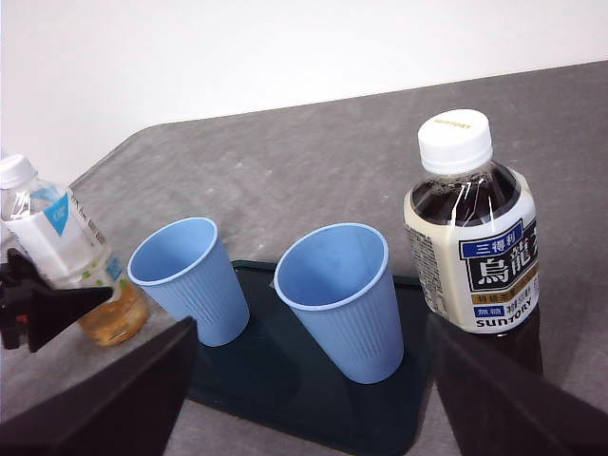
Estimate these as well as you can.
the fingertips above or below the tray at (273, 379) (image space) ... above
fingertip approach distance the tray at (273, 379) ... 18.8 centimeters
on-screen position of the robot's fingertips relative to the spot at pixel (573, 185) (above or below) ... below
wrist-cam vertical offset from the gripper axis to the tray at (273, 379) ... down by 18.0 centimeters
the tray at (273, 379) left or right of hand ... left
